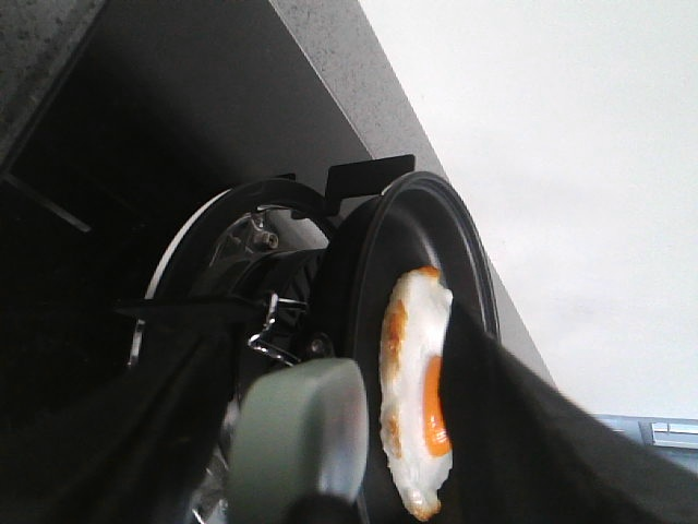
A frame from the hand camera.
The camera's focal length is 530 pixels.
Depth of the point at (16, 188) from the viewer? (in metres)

Around 0.165 m.

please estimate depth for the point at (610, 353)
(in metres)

Around 0.863 m.

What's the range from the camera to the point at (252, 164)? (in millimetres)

Around 268 mm.

